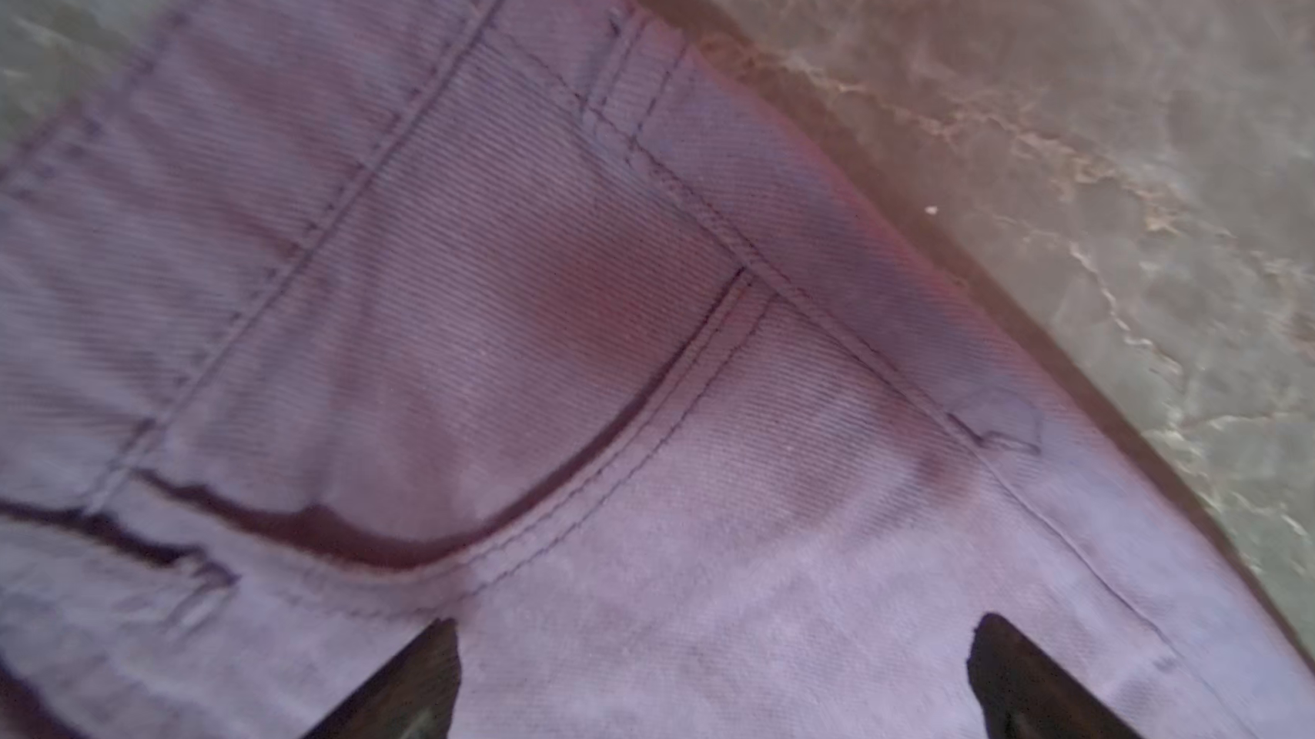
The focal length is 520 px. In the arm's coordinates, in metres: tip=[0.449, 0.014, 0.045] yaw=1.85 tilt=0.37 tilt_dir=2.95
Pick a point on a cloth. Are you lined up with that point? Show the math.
Cloth: at (452, 321)
Spot straight below the gripper: (698, 565)
Gap right in the image ≈ -0.050 m
Gap up in the image ≈ 0.055 m
Image right, in the arm's axes = (cos(yaw), sin(yaw)) = (cos(1.85), sin(1.85)) = (-0.276, 0.961)
Image up, in the arm's axes = (-sin(yaw), cos(yaw)) = (-0.961, -0.276)
Move = gap right × image right + gap up × image up = -0.050 × (-0.276, 0.961) + 0.055 × (-0.961, -0.276) = (-0.039, -0.063) m
Target = tip + move = (0.449, 0.014) + (-0.039, -0.063) = (0.410, -0.049) m
Distance to move = √((-0.039)² + (-0.063)²) = 0.074 m
Lined up (within 0.02 m)? 0.074 ≥ 0.02, so no
